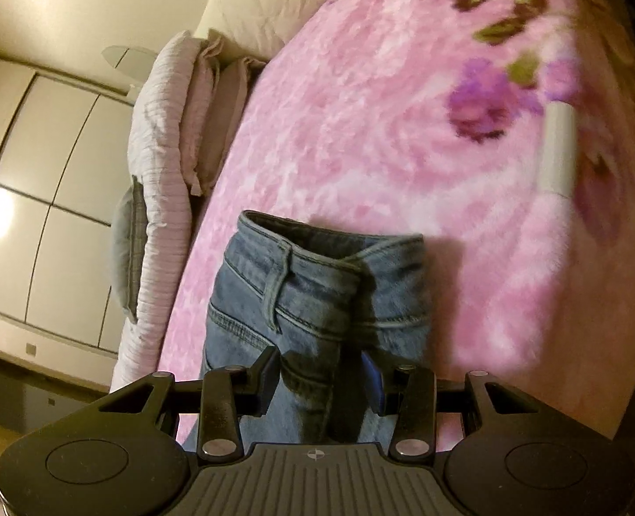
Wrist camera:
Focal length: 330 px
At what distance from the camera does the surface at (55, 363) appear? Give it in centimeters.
around 177.2 centimeters
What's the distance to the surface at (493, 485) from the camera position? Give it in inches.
around 1.6 inches
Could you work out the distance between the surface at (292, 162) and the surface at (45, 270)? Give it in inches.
around 90.5 inches
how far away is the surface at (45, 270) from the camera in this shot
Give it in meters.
around 1.737 meters
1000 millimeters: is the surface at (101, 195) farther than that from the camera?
yes
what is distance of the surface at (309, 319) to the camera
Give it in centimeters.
around 14.4 centimeters
